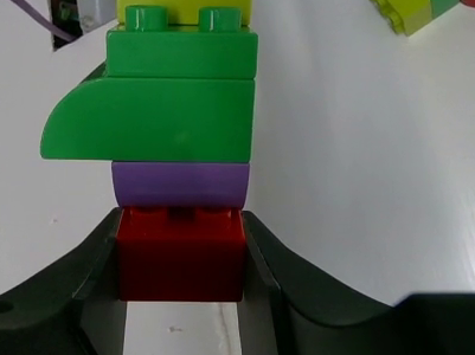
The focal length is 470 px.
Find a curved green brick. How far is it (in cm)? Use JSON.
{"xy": [108, 118], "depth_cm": 10.3}
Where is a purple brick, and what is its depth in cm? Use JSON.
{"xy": [146, 184], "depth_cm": 11.0}
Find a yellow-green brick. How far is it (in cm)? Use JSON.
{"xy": [400, 0], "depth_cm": 29.7}
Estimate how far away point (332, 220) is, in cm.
32.7
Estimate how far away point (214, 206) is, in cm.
11.4
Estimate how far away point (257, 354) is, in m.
0.100
